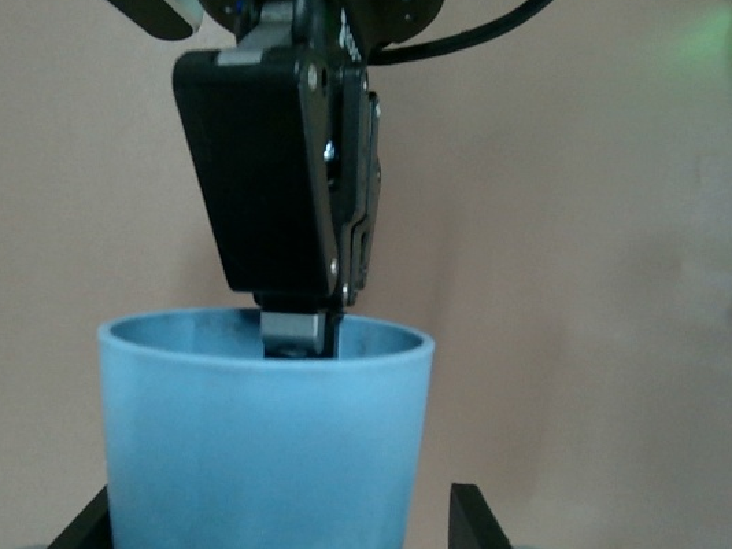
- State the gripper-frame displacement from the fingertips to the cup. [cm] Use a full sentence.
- The end effector reaches the cup with its fingertips after moving 0.3 centimetres left, 3.5 centimetres up and 5.3 centimetres back.
